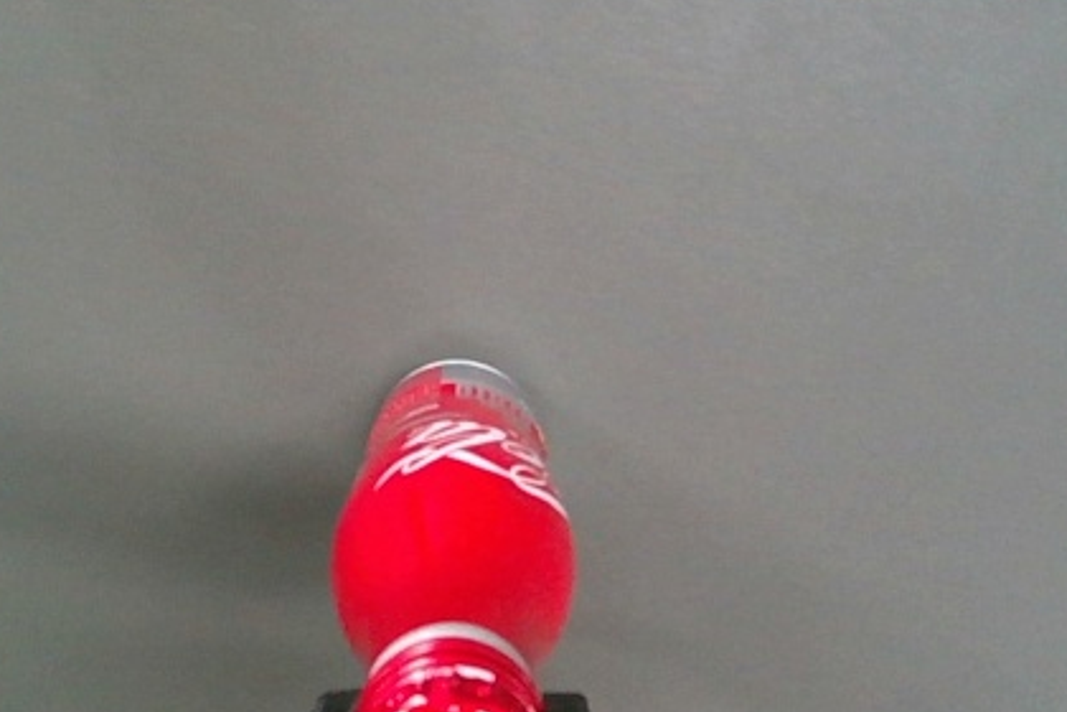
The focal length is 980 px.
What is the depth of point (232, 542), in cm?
32.9
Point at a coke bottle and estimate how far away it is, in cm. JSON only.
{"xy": [453, 547], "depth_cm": 17.0}
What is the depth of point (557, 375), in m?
0.32
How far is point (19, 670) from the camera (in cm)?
33.6
